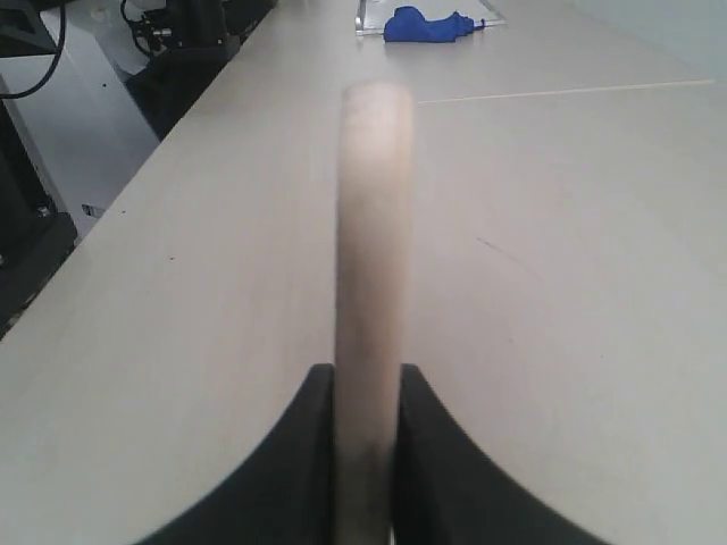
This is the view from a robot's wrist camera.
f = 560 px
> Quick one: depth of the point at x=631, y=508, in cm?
25.4 centimetres.
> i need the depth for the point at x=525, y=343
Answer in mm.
345 millimetres.
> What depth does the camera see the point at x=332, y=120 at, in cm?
71.0 centimetres.
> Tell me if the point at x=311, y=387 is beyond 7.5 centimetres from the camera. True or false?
True.
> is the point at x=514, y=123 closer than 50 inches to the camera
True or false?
True.
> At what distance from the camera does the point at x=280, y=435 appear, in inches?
3.4 inches.
